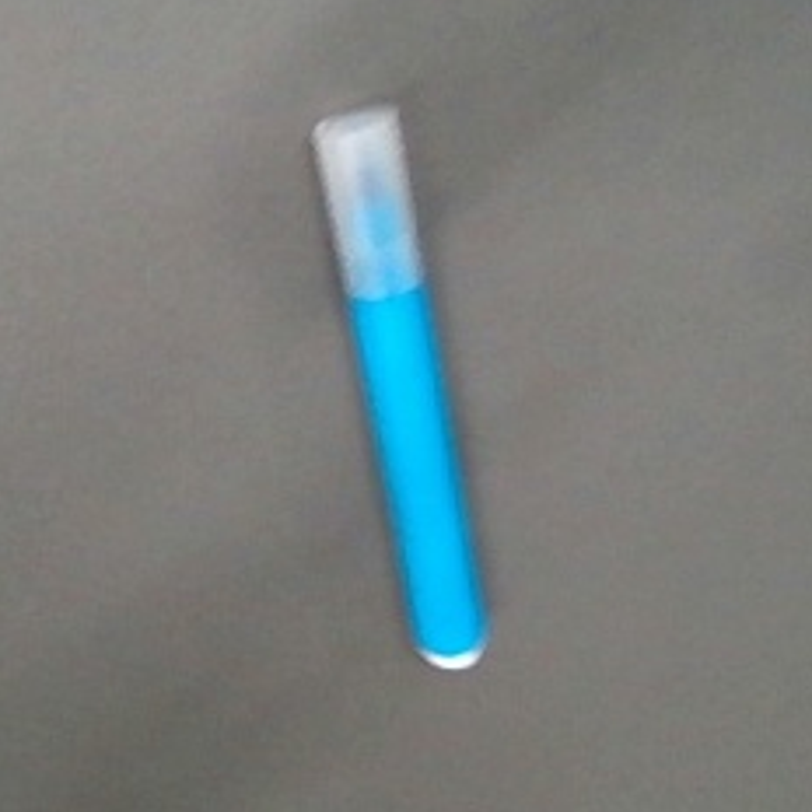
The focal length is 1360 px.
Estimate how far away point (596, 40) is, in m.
0.264
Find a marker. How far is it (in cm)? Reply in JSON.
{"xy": [404, 418], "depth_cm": 29.1}
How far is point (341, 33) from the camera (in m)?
0.257
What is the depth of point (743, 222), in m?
0.287
